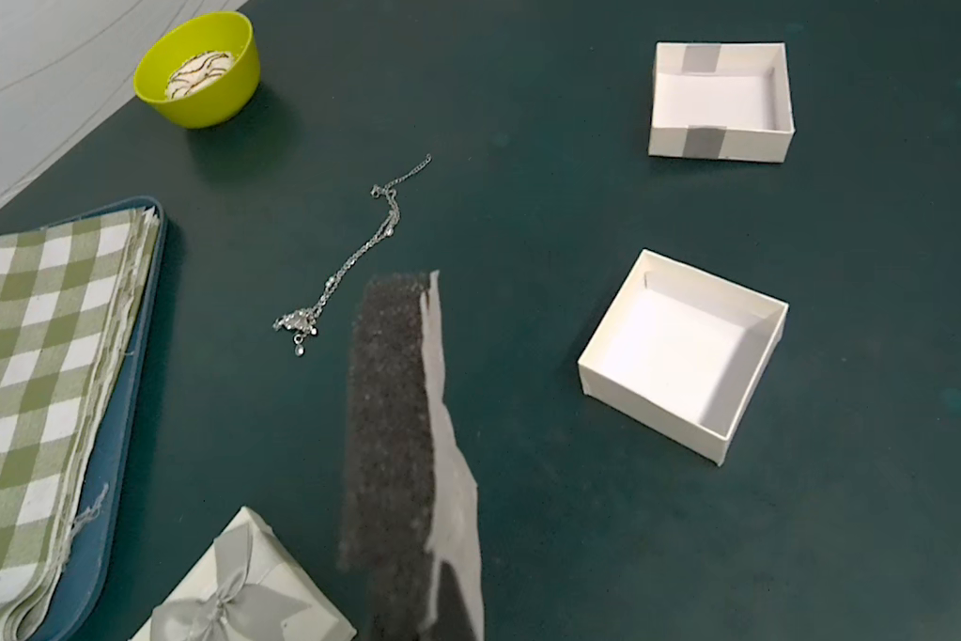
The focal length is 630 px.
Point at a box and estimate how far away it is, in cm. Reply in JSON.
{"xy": [676, 354], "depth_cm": 31.9}
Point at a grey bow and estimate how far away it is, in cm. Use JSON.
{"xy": [244, 605], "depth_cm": 28.0}
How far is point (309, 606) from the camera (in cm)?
27.3
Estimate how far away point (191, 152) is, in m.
0.556
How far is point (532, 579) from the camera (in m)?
0.288
